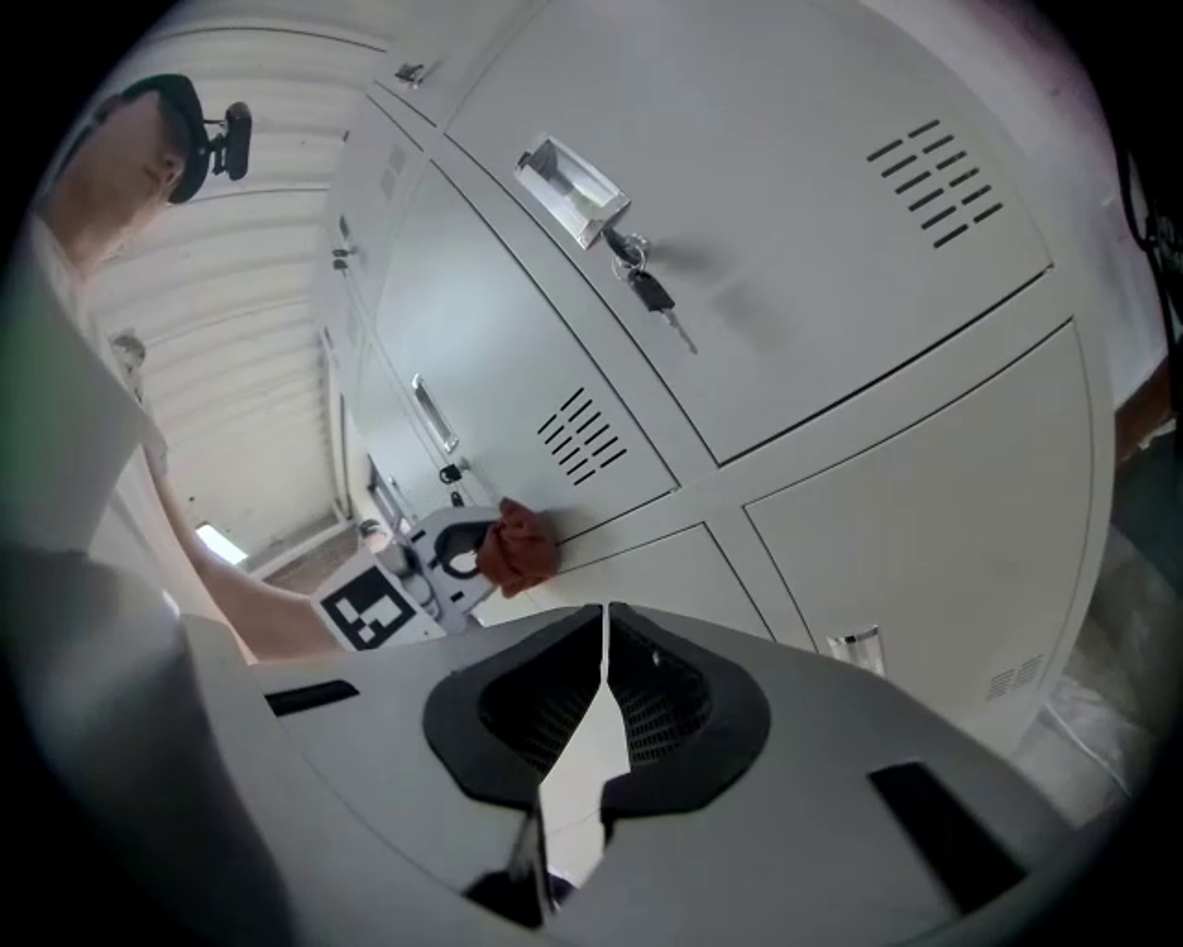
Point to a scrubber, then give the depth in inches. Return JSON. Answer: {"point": null, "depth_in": null}
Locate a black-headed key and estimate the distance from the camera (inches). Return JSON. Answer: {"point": [649, 293], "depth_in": 4.7}
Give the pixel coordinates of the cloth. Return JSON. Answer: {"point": [520, 548]}
